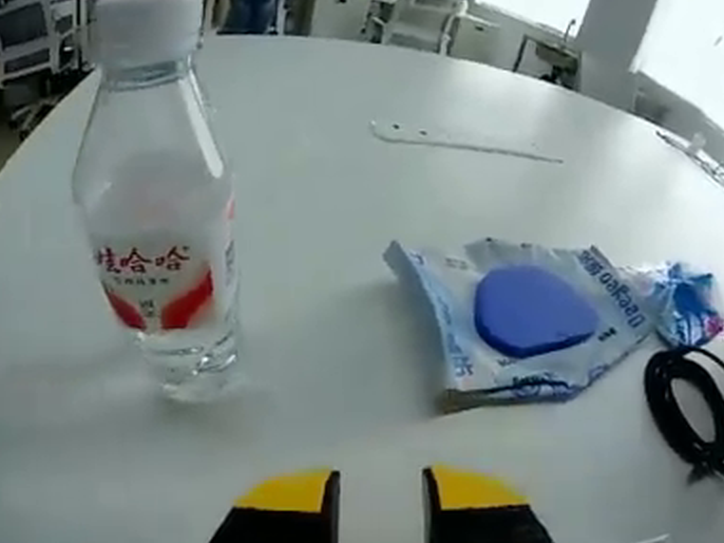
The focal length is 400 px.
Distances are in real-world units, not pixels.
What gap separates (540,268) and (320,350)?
186 mm

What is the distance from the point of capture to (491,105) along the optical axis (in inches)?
26.17

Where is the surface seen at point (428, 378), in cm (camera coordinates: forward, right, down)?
(21.8, 3.7, 6.0)

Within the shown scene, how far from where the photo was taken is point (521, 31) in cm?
317.0

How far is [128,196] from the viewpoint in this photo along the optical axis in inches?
3.95

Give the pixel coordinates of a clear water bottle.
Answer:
[156,204]

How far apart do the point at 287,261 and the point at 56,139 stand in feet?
1.182

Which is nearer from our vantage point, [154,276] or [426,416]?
[154,276]

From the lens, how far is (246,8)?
212.6 centimetres

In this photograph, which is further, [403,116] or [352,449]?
[403,116]

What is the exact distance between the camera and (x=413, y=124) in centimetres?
49.4

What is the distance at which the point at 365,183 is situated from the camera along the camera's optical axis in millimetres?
362

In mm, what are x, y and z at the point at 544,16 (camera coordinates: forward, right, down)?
(2952, 1675, -2461)

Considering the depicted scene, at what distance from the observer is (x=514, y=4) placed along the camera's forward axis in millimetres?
3268

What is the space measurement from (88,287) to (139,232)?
0.161 m

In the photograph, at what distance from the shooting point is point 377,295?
259mm

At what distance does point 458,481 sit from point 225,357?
0.394ft
